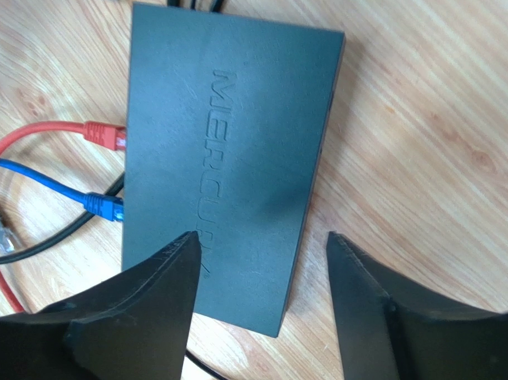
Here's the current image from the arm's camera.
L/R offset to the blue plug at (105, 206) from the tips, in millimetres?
Just about 93 millimetres left.
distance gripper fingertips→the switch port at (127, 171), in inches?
Around 3.6 inches to the switch port at (127, 171).
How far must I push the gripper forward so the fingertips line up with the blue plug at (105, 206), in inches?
2.0 inches ahead.
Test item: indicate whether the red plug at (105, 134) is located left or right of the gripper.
Left.
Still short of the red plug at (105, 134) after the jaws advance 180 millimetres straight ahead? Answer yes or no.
no
